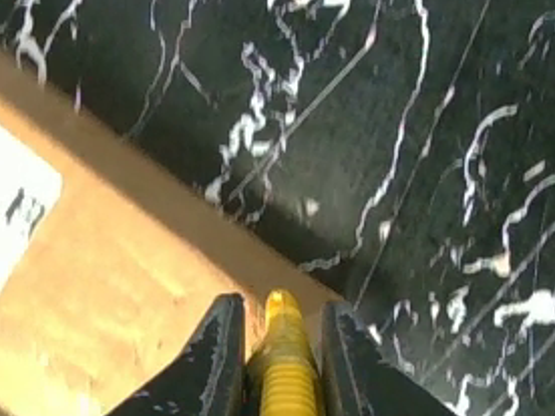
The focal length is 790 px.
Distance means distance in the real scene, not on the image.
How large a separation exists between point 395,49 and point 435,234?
0.06 metres

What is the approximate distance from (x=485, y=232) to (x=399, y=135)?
0.04 m

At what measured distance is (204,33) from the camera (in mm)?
289

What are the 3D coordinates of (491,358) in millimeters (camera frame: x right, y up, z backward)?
(69, -49, -252)

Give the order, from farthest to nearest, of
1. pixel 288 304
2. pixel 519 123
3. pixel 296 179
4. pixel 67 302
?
pixel 296 179 > pixel 519 123 > pixel 67 302 > pixel 288 304

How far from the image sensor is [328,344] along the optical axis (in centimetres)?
11.7

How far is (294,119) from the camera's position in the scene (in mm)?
277

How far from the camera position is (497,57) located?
0.26 metres

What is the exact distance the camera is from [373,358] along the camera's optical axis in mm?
109

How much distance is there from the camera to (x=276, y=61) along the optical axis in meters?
0.28

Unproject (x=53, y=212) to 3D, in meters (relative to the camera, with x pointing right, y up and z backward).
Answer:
(-0.063, -0.001, -0.222)

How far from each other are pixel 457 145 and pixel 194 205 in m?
0.09

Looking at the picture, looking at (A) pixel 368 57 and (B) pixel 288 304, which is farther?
(A) pixel 368 57

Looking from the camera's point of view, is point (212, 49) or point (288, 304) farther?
point (212, 49)

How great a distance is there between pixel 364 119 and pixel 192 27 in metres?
0.07

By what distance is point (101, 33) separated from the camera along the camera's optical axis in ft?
0.99

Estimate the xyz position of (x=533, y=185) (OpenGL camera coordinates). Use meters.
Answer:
(0.082, 0.007, -0.250)

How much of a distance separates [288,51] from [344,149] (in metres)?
0.04

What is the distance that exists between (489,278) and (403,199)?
38 mm

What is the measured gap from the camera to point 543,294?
248 millimetres

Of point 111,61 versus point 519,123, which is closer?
point 519,123

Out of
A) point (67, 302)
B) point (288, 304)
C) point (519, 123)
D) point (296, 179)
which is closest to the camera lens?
point (288, 304)

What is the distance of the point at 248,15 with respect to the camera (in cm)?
28.4
